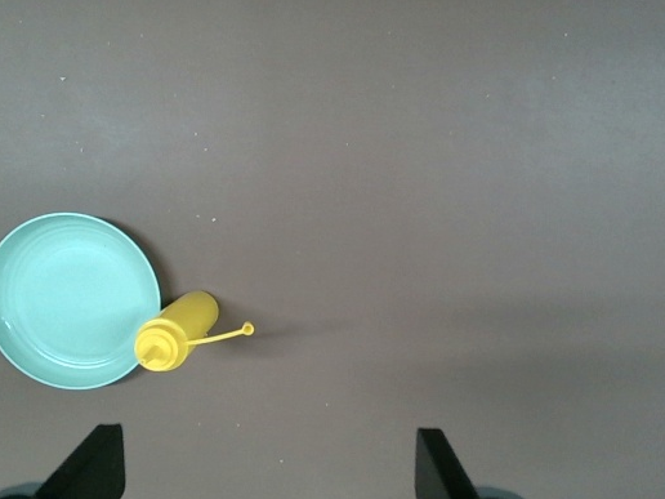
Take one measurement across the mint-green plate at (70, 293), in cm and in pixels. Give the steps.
Actual size: about 19.7 cm
Edges: (36, 378), (100, 220)
Apparent size = sqrt((100 - 36)^2 + (378 - 220)^2) = 170 px
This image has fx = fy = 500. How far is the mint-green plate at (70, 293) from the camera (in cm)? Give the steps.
Distance = focal length * actual size / apparent size = 500 * 19.7 / 170 = 57.9 cm
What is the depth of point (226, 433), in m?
0.59
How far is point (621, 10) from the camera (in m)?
0.52
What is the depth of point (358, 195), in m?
0.55
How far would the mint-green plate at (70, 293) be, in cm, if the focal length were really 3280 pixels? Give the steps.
Distance = focal length * actual size / apparent size = 3280 * 19.7 / 170 = 380.1 cm
